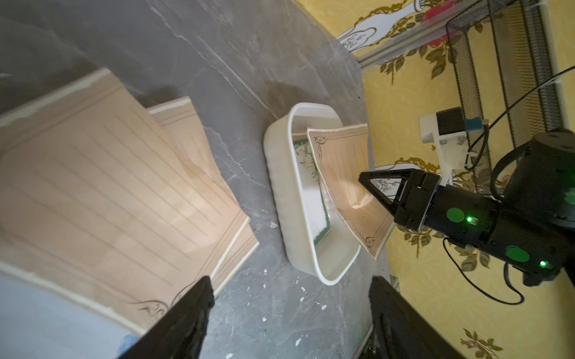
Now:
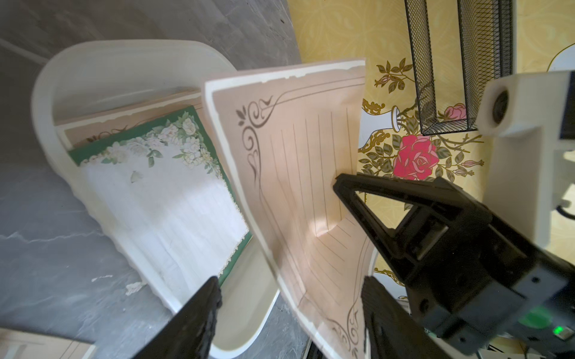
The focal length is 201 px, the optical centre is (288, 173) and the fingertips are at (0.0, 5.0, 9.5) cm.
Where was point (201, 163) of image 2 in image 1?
[310, 170]
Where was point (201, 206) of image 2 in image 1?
[307, 196]
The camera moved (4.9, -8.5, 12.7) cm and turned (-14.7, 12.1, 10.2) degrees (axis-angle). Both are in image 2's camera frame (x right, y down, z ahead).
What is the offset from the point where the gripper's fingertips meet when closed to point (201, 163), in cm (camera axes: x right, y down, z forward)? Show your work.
In image 1: (310, 170)
Lens distortion: small
Corrected for the turn = (310, 170) rotated by (14.7, -12.1, -10.2) degrees = (262, 117)
Parallax in x = 262 − 201 = 61 px
Pixels from centre = 262 − 288 = -26 px
Depth = (focal length × move right − pixels from centre × move ahead) / parallax = (201 × 4.9 − (-26) × 12.7) / 61 = (984.9 − (-330.2)) / 61 = 1315.1 / 61 = 21.6 cm
Right of the camera = (x − centre x) × depth / focal length = (201 − 288) × 21.6 / 201 = -9.3 cm
Down from the camera = (y − centre y) × depth / focal length = (163 − 173) × 21.6 / 201 = -1.1 cm
Offset = (right, down, depth) − fingertips = (-9.3, -1.1, 21.6) − (0.0, 5.0, 9.5) = (-9.3, -6.1, 12.1) cm
Between the fingers? no
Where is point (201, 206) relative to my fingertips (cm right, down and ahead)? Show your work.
In image 1: (307, 196)
Lens distortion: small
Corrected for the turn = (307, 196) rotated by (14.7, -12.1, -10.2) degrees = (264, 144)
Parallax in x = 264 − 201 = 63 px
Pixels from centre = 264 − 288 = -24 px
Depth = (focal length × move right − pixels from centre × move ahead) / parallax = (201 × 4.9 − (-24) × 12.7) / 63 = (984.9 − (-304.8)) / 63 = 1289.7 / 63 = 20.5 cm
Right of the camera ≈ -9.0 cm
Down from the camera ≈ 3.1 cm
Offset = (right, down, depth) − fingertips = (-9.0, 3.1, 20.5) − (0.0, 5.0, 9.5) = (-9.0, -1.9, 11.0) cm
Between the fingers? no
